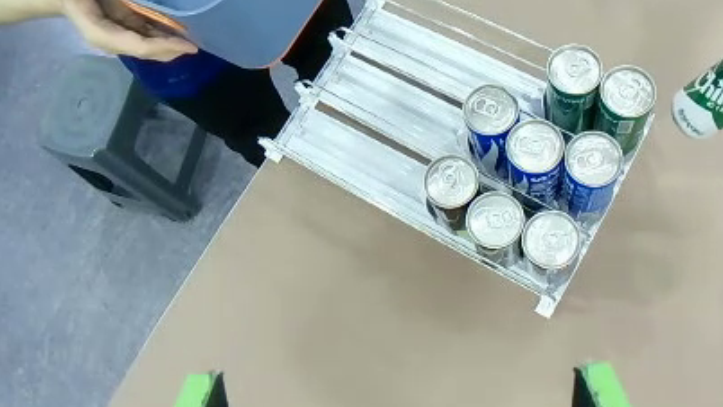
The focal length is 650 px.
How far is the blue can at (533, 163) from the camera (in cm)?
56.6
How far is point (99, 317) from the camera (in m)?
1.716
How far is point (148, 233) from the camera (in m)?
1.769
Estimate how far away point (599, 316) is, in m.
0.642
